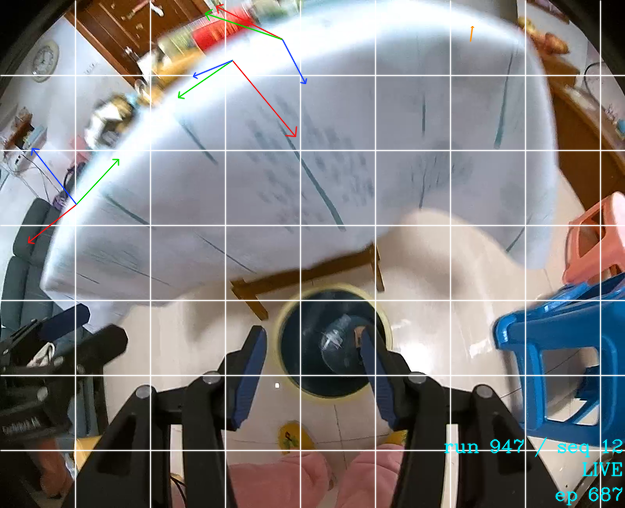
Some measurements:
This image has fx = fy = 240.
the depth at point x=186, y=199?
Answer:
14.1 cm
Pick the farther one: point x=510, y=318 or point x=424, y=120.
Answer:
point x=510, y=318
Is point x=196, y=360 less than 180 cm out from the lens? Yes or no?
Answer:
yes
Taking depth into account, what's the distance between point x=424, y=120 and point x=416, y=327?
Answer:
61.8 cm
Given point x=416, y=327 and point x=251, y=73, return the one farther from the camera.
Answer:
point x=416, y=327
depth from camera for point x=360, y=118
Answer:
10.9 cm
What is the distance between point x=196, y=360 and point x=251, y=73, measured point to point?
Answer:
97.2 cm
